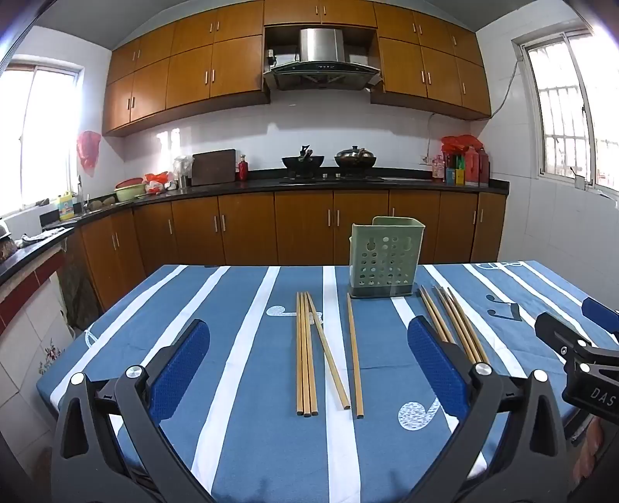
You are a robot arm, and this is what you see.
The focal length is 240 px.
Find the difference in distance from the camera, the spot at x=441, y=235 versus the spot at x=288, y=332.
1.24 m
Tell me how far into the scene the spot at x=281, y=380 sits, measured from the camera.
0.26 m
Does the spot at x=431, y=92 appear deeper in the image than the spot at x=508, y=313? Yes or no?
yes
What's the distance to the spot at x=167, y=137 from the camera position?
1.80 m
What's the 3D distance the spot at x=167, y=137 to the spot at x=281, y=380?
2.37 m
Camera-to-spot at x=333, y=242 range?
1.59 m
